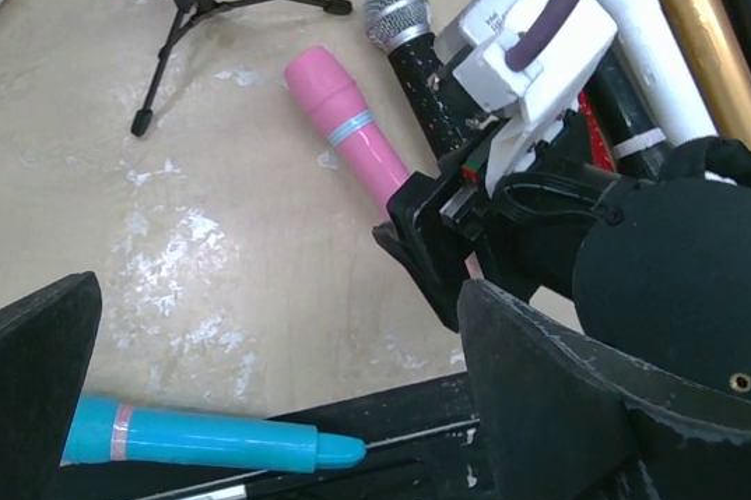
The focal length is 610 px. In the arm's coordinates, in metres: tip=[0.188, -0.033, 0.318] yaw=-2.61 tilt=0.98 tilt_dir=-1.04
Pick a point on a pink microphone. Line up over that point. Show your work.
Pink microphone: at (327, 92)
Spot straight below the gripper: (294, 277)
Offset right in the picture: about 0.024 m
Offset up in the picture: about 0.132 m
Picture right, in the arm's axes = (cos(yaw), sin(yaw)) = (cos(-2.61), sin(-2.61)) = (-0.862, -0.507)
Picture up, in the arm's axes = (-sin(yaw), cos(yaw)) = (0.507, -0.862)
Move = offset right * picture right + offset up * picture up = 0.024 * (-0.862, -0.507) + 0.132 * (0.507, -0.862) = (0.046, -0.126) m
New position = tip + move = (0.188, -0.033) + (0.046, -0.126) = (0.234, -0.159) m
Length of the move = sqrt(0.046^2 + (-0.126)^2) = 0.134 m
Already lined up (within 0.02 m)? 0.134 >= 0.02, so no
